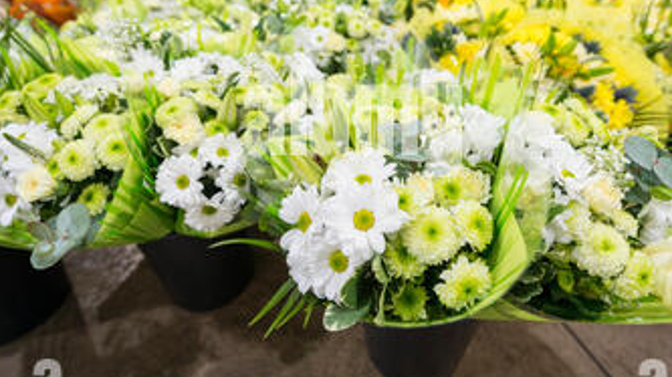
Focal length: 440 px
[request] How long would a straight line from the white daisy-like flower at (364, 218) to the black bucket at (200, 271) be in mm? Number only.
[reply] 425
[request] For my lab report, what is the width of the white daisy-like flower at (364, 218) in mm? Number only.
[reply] 67
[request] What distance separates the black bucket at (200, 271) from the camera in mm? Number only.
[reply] 732
